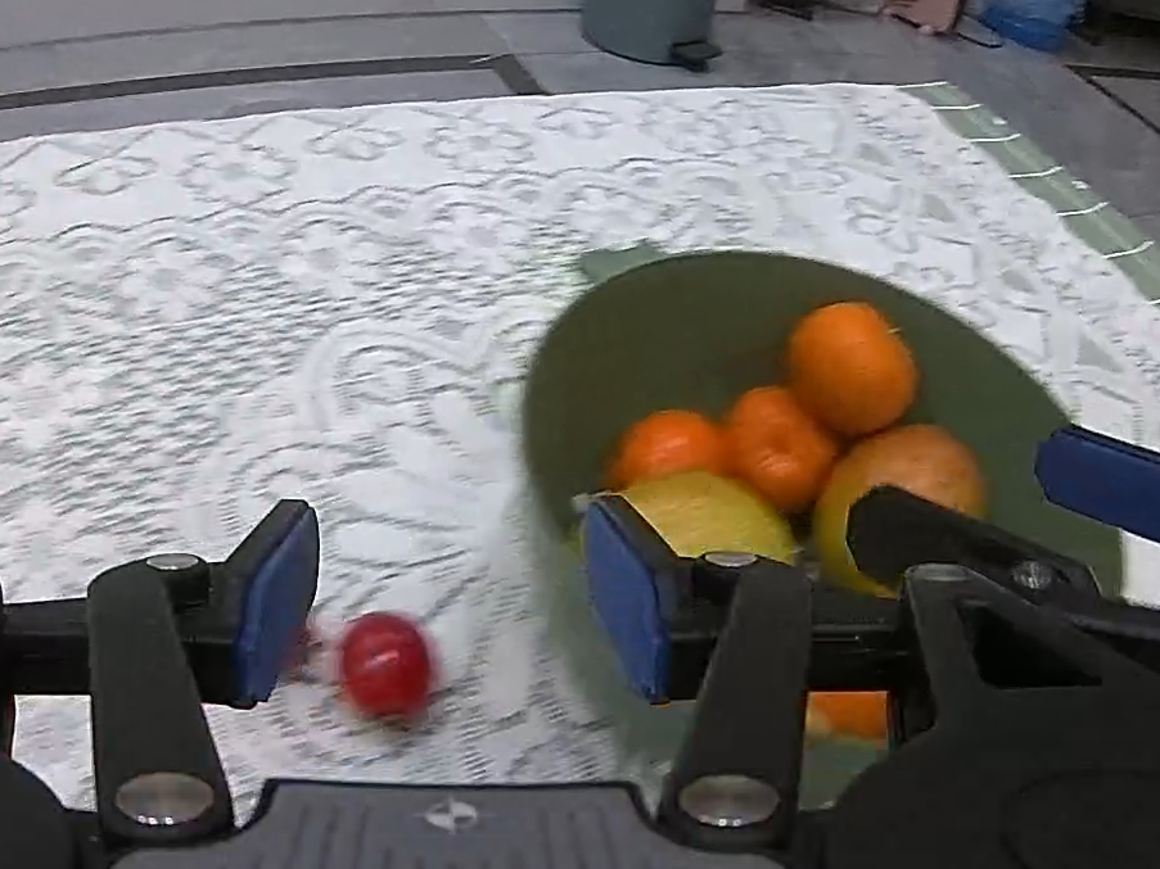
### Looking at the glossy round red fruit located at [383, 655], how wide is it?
Approximately 2.7 centimetres

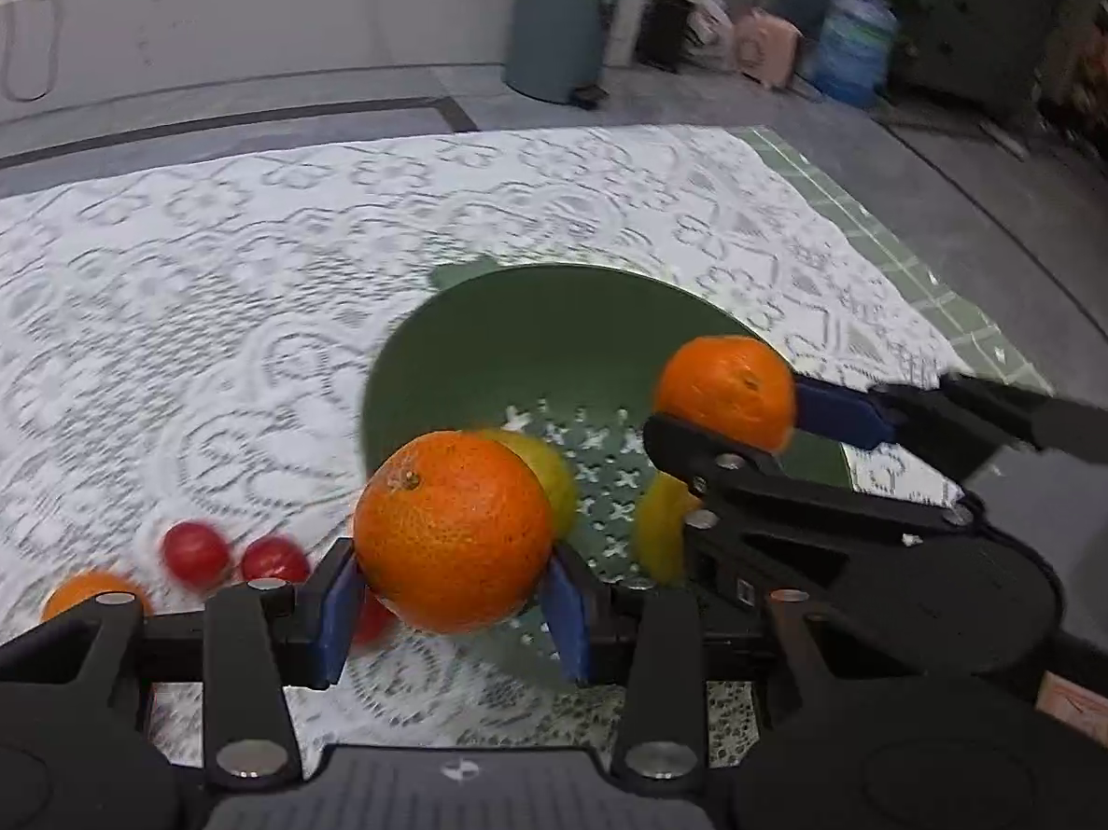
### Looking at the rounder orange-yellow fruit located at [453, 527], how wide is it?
Approximately 3.9 centimetres

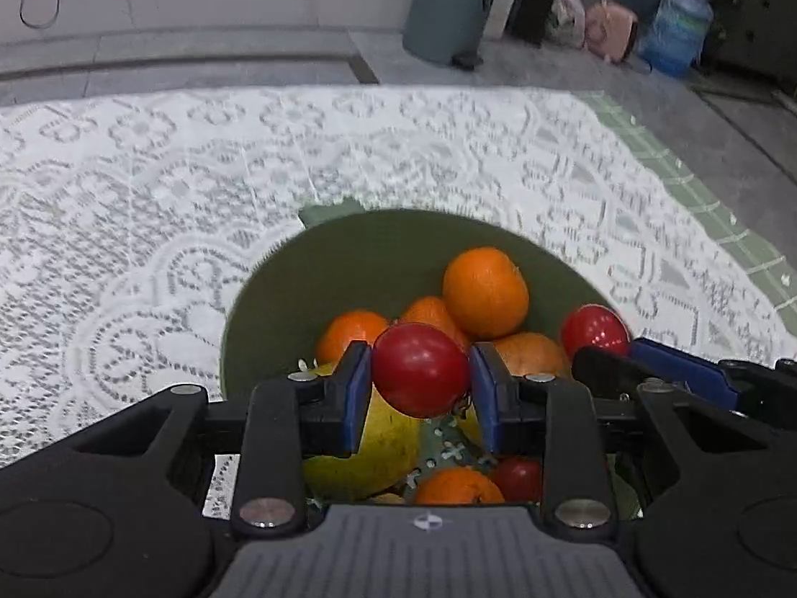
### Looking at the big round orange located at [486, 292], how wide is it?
Approximately 4.2 centimetres

